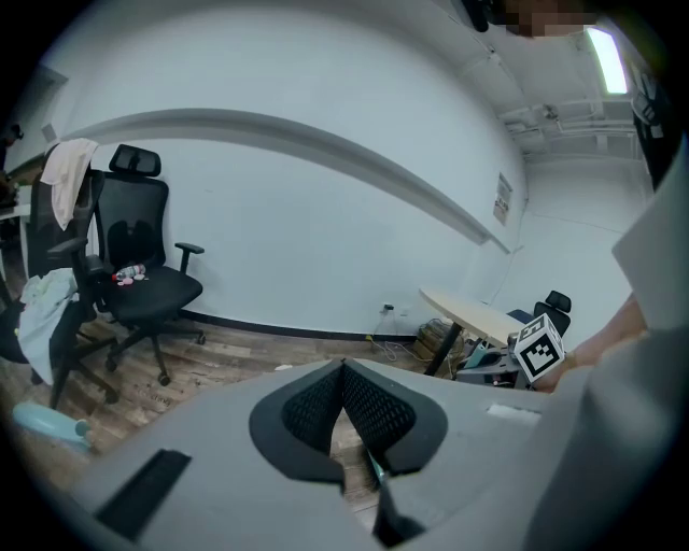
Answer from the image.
the point at 482,189 observed depth: 122.0 cm
which nearer the point at 412,177 vs the point at 382,361: the point at 412,177
depth at the point at 459,154: 103.6 cm
direct distance the point at 477,179–the point at 411,240: 95.7 cm
range to the point at 477,179: 116.4 cm
depth of the point at 411,240: 132.9 cm
spatial distance the point at 370,213 to the point at 482,189: 126.2 cm
